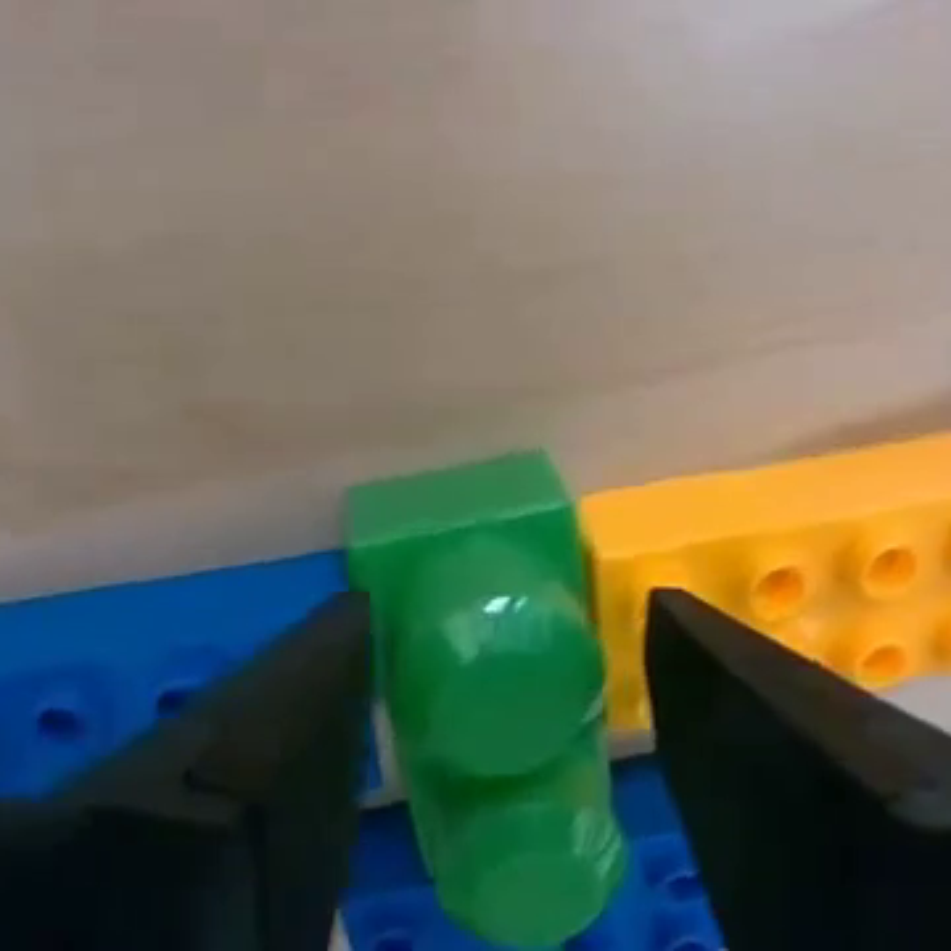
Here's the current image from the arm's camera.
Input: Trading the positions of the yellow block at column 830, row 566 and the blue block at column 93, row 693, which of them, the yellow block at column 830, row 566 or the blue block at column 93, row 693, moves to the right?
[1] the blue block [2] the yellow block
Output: 1
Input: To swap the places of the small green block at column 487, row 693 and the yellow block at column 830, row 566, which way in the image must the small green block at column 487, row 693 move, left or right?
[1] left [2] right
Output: 2
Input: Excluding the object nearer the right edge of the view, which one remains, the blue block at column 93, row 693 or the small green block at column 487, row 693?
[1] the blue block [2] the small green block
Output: 1
